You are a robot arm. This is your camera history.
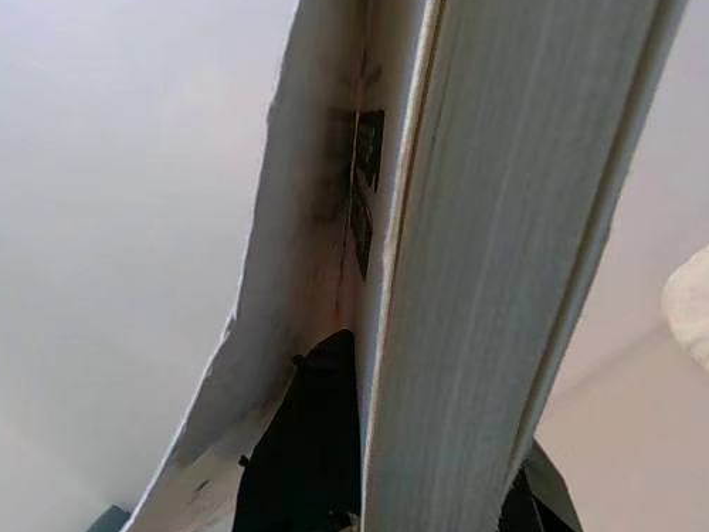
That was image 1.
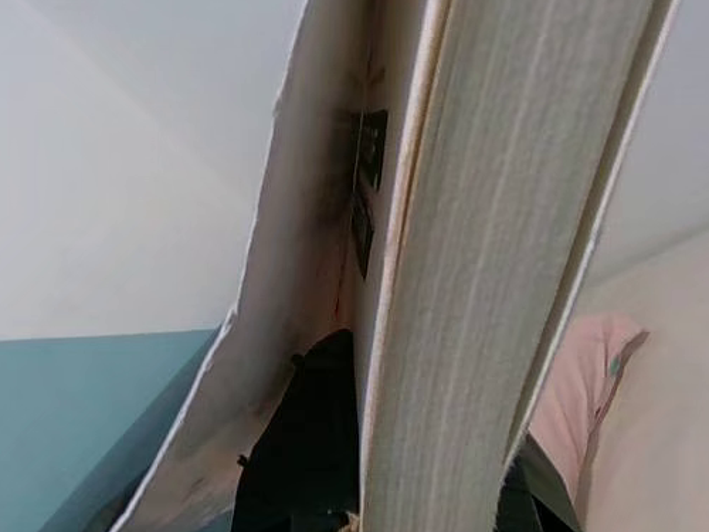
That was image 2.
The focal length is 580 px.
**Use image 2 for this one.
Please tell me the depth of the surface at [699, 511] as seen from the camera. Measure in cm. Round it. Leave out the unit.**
58

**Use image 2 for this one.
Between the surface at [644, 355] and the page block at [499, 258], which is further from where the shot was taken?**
surface at [644, 355]

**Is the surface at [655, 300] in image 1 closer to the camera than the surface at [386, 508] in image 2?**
no

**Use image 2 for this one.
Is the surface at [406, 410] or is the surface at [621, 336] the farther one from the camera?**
surface at [621, 336]

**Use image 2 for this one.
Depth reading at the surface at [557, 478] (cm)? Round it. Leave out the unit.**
8

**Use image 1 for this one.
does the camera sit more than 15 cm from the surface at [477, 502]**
no

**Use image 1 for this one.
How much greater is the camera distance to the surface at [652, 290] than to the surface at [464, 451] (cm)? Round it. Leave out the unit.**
84

